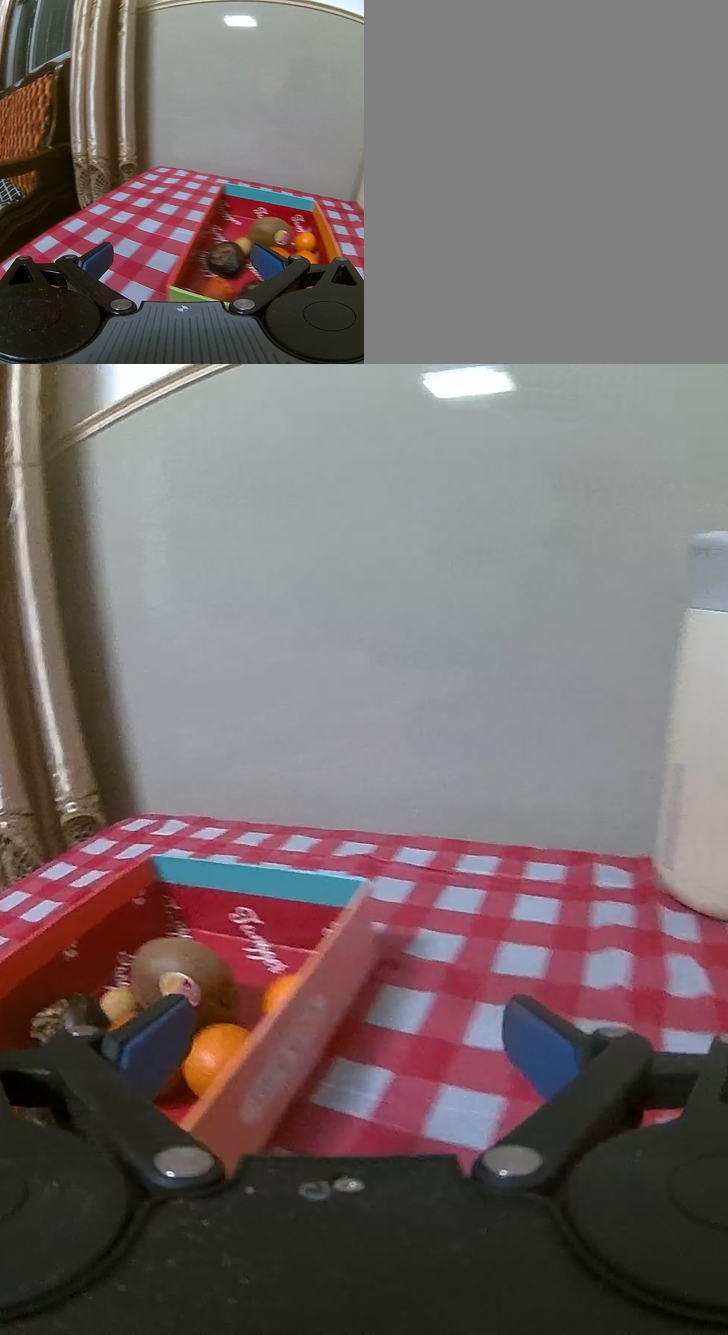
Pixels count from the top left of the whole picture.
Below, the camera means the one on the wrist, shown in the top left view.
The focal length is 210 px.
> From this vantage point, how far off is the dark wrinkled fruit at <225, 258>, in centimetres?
About 22.0 cm.
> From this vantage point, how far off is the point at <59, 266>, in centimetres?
About 7.8 cm.
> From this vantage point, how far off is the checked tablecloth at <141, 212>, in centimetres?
About 36.4 cm.
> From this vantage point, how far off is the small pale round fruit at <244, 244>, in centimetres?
About 24.7 cm.
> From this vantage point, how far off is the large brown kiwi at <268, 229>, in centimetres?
About 24.1 cm.
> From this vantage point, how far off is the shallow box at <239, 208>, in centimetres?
About 35.2 cm.
